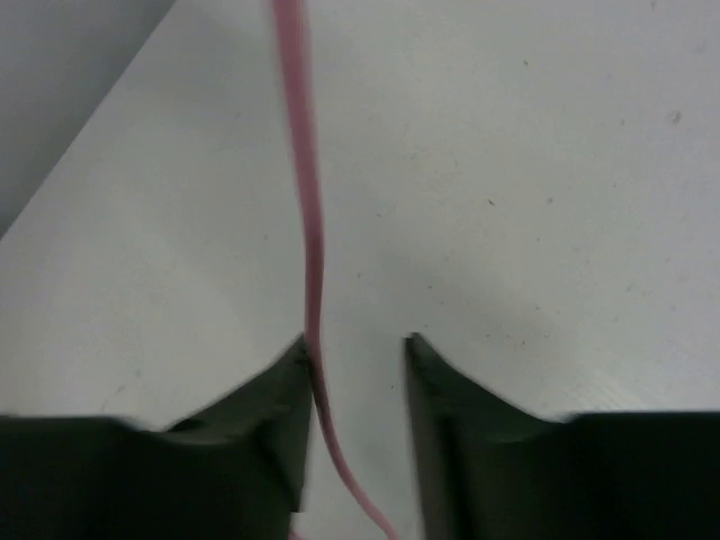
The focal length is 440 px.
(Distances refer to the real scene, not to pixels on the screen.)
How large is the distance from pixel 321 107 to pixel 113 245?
0.232 meters

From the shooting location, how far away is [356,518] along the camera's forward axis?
0.264 metres

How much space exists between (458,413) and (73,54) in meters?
0.600

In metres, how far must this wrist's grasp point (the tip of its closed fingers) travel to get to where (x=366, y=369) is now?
0.142

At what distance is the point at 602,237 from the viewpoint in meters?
0.250

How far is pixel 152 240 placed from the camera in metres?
0.392

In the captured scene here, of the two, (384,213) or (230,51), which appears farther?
(230,51)

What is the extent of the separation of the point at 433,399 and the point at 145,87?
1.582 feet

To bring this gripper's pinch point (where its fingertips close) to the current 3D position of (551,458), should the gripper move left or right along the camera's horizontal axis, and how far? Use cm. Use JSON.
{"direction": "right", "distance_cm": 1.9}

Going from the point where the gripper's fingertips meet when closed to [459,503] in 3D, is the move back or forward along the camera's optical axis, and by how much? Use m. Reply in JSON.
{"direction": "back", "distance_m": 0.087}

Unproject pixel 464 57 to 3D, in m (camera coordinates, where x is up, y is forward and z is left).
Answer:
(0.154, 0.313, -0.073)

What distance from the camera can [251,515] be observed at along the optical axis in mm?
63

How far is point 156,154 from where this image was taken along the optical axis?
1.369 feet

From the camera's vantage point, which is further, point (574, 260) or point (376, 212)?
point (376, 212)

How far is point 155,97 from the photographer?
1.439 ft

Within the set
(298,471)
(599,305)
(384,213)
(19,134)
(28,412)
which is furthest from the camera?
(19,134)

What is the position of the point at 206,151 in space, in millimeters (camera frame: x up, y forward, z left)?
(109, 392, 137)

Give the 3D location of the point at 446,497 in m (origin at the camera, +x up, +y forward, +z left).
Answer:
(-0.036, 0.071, -0.014)

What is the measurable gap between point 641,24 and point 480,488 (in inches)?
12.78

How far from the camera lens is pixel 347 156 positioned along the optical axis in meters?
0.331

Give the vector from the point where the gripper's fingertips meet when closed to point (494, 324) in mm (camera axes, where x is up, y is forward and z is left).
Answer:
(-6, 113, -81)

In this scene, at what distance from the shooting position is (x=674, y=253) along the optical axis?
0.234 meters

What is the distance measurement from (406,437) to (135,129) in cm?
38.9

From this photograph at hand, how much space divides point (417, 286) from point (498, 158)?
0.098 m

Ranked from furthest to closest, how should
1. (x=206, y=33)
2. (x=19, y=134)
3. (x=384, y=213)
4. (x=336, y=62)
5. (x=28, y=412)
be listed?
(x=19, y=134) > (x=206, y=33) > (x=28, y=412) > (x=336, y=62) > (x=384, y=213)

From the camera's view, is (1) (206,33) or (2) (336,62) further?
(1) (206,33)

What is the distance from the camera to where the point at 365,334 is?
29.2cm
